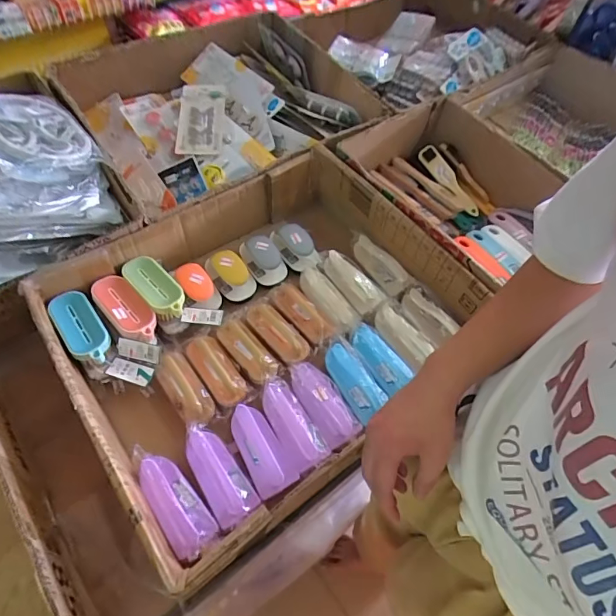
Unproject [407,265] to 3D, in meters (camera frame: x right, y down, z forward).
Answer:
(0.180, -0.078, 0.794)

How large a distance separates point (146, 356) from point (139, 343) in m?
0.023

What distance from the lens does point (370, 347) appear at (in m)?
0.708

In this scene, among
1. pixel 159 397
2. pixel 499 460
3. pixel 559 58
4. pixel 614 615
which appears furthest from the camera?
pixel 559 58

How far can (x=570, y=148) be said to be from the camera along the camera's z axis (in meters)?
1.009

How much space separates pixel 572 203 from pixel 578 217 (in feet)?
0.058

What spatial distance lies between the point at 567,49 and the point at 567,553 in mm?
1099

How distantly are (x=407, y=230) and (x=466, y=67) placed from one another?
1.741ft

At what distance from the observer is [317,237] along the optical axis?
36.54 inches

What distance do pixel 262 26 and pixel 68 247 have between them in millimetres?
791

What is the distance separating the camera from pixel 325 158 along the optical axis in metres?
0.828

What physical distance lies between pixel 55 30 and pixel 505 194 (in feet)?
6.216

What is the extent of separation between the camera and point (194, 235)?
815mm

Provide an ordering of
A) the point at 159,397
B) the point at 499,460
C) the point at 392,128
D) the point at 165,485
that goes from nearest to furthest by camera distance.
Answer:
the point at 499,460 < the point at 165,485 < the point at 159,397 < the point at 392,128

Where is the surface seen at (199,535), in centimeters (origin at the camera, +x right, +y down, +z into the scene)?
(-13.6, 28.5, 54.7)

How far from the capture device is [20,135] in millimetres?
736

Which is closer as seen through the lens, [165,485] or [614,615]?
[614,615]

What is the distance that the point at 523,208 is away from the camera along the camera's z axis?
91.0cm

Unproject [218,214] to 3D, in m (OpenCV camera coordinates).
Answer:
(-0.165, -0.173, 0.811)

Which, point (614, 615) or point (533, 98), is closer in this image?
point (614, 615)

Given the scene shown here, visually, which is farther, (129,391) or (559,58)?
(559,58)

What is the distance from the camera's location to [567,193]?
397mm

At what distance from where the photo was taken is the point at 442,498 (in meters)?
0.535
